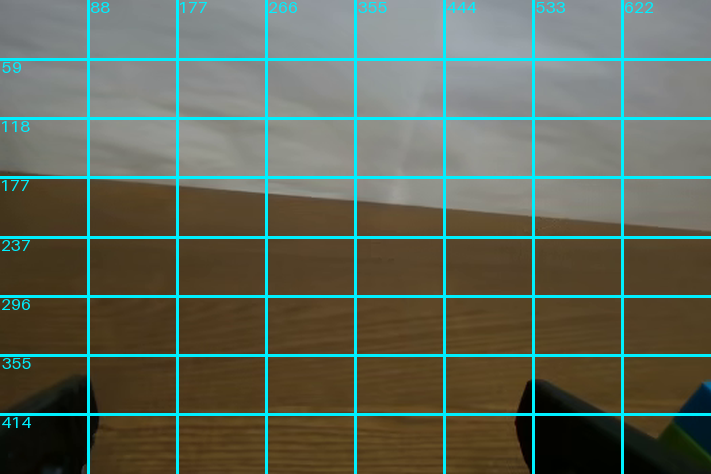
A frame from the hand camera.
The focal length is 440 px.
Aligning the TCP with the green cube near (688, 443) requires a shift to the right.
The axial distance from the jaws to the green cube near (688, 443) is 101 millimeters.
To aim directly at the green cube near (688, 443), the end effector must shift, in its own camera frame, down.
